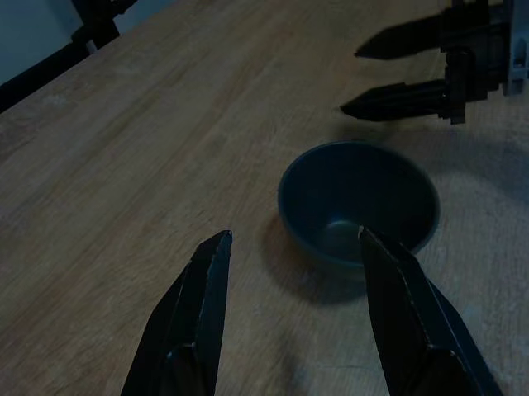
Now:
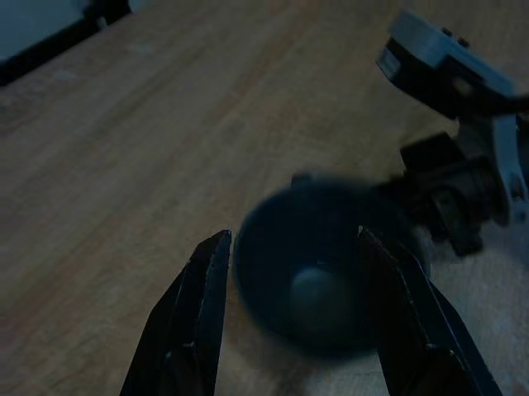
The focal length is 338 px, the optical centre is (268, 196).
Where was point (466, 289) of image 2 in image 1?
[439, 281]
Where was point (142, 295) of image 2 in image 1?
[135, 305]
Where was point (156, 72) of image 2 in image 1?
[142, 92]
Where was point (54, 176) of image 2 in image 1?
[48, 198]
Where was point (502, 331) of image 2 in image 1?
[472, 317]
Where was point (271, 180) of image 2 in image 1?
[254, 189]
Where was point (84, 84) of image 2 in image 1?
[74, 108]
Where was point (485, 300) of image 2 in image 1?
[456, 290]
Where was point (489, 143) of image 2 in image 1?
moved
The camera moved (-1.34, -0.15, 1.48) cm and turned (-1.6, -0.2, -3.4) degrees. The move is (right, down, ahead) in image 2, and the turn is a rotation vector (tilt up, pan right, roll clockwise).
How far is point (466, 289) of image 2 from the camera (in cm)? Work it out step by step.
In image 1: (439, 281)
Lens distortion: small
With the camera's turn undone = (439, 281) rotated by (1.6, 0.2, 3.4) degrees = (434, 281)
Shift in x = 434 - 466 = -32 px
Pixels from centre = 434 - 268 = 166 px
Depth = (focal length × move right - pixels from centre × move ahead) / shift = (338 × (-1.34) - 166 × 1.48) / (-32) = (-452.92 - 245.68) / (-32) = -698.6 / (-32) = 21.8 cm
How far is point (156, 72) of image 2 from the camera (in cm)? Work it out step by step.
In image 1: (142, 92)
Lens distortion: small
With the camera's turn undone = (142, 92) rotated by (1.6, 0.2, 3.4) degrees = (149, 74)
Shift in x = 149 - 156 = -7 px, too small to triangulate
Estimated depth ≈ 38.3 cm
